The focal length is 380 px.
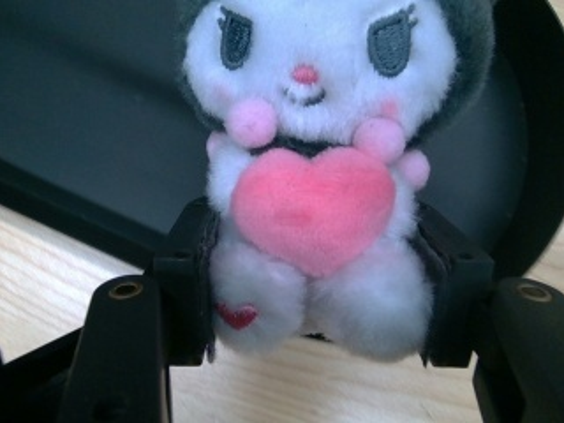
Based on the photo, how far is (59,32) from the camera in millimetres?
161

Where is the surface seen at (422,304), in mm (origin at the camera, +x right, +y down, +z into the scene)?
(27, 18, 73)

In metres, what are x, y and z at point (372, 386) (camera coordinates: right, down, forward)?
(0.037, 0.072, 0.158)

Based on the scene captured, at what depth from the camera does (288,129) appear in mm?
70

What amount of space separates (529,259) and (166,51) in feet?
0.53

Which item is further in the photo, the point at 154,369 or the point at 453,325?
the point at 453,325

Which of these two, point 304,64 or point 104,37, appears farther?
point 104,37

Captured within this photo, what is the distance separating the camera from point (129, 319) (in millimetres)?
61

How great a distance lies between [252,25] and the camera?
0.07 m

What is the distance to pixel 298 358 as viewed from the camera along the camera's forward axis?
15.9cm

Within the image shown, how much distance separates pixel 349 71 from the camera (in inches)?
2.65

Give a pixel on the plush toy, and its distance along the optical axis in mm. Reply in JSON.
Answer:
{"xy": [316, 168], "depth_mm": 64}

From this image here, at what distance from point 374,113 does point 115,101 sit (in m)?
0.13

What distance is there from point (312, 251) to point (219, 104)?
0.03m

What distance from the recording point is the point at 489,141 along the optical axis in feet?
0.53

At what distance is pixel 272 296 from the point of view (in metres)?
0.07

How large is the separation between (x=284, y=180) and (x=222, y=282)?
0.97 inches

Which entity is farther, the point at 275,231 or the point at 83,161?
the point at 83,161
